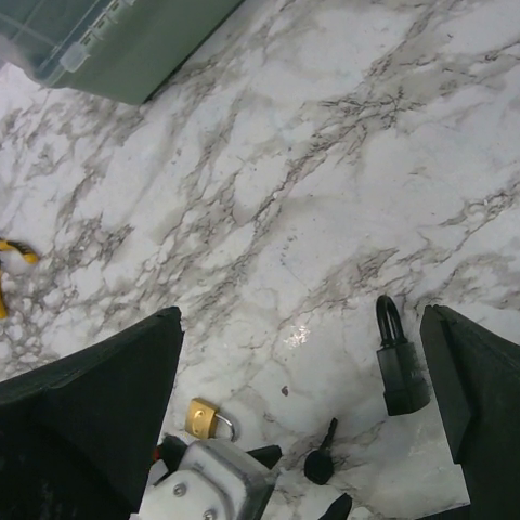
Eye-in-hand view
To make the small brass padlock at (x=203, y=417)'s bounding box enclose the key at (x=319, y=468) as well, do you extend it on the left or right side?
right

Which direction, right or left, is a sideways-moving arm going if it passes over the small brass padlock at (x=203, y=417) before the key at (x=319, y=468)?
right

